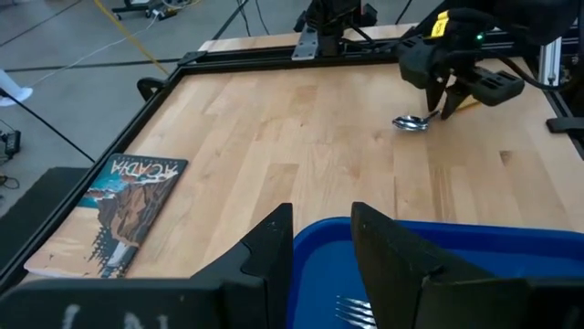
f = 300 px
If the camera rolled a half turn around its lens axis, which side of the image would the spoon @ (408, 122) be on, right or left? left
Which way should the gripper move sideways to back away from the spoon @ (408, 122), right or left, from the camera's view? left
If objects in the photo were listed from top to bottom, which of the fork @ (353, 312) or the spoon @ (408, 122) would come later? the fork
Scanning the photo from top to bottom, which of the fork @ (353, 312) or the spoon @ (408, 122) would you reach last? the fork
